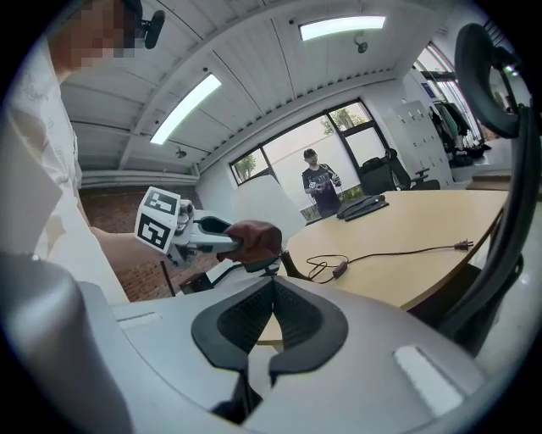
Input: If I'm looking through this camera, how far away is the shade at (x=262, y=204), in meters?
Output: The shade at (x=262, y=204) sits about 0.307 m away.
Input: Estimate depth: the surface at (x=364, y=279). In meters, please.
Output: Close to 0.284 m.
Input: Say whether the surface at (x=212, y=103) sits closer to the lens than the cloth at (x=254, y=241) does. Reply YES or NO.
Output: NO
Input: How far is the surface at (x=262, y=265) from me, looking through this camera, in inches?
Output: Looks like 66.1 in.
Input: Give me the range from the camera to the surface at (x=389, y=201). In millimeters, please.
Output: Approximately 722 mm.
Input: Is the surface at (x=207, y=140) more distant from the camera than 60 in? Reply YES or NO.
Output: YES
